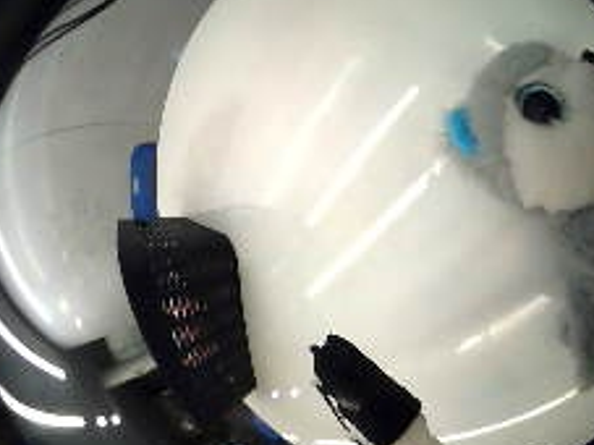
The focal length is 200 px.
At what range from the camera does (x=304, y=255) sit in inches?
6.76

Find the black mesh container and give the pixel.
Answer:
(184, 310)

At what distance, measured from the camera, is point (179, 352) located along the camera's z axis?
0.634 feet

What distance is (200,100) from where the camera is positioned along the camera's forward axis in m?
0.317

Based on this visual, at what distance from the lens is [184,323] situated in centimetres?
20.1

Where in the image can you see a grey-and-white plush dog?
(576, 197)

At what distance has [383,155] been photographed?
0.377ft

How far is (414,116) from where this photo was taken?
3.85 inches

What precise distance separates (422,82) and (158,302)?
29.0cm

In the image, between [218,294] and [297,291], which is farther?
[218,294]

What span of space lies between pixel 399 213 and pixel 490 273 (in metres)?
0.066

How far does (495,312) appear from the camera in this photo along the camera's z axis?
70 mm

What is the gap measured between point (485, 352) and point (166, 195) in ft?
2.262

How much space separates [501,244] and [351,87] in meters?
0.140

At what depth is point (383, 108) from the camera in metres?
0.111

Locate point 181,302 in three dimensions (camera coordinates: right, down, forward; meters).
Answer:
(-0.134, 0.085, 0.199)

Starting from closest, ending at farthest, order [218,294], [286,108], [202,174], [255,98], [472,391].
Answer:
1. [472,391]
2. [286,108]
3. [255,98]
4. [218,294]
5. [202,174]

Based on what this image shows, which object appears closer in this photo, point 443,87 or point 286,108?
point 443,87

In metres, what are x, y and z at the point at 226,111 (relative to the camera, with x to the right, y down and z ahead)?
(-0.098, -0.150, 0.247)
